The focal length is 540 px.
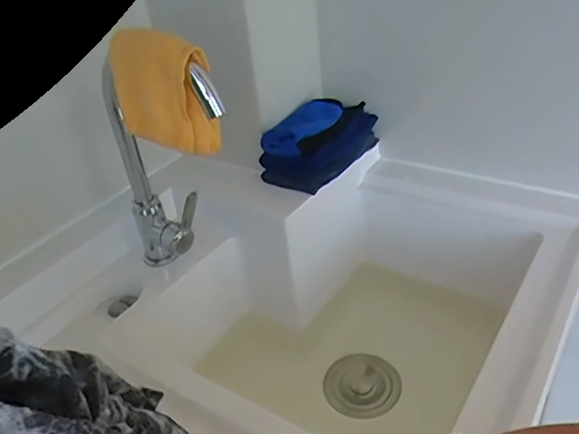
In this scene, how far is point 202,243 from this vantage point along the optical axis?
2.637 ft

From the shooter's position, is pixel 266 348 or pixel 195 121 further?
pixel 266 348

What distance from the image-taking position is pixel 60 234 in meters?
0.74

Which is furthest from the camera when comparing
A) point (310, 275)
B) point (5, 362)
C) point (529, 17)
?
point (310, 275)

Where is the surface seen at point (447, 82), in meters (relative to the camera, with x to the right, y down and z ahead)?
(0.223, -0.190, 0.754)

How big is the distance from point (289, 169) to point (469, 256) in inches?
13.05

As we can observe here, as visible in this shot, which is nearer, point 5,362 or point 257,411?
point 5,362

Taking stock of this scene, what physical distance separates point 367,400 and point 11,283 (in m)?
0.51

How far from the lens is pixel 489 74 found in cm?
70.7

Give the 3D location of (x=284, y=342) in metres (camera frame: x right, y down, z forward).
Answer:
(-0.008, 0.190, 0.811)

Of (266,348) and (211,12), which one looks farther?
(266,348)

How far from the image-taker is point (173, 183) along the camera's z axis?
0.83m

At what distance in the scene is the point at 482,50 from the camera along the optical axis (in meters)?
0.64

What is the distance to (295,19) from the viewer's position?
2.696 ft

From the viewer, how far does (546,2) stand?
478 mm

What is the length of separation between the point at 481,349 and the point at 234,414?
0.49 m

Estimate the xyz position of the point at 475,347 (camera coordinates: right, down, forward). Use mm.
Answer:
(301, 211, 868)

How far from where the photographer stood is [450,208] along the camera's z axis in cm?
83.2

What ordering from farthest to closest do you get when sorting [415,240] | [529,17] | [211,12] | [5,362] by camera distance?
[415,240], [211,12], [529,17], [5,362]

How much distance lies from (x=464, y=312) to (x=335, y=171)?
0.31 metres

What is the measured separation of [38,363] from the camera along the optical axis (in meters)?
0.24

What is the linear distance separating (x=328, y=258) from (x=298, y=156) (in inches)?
11.44

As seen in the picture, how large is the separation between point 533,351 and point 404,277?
0.22 m
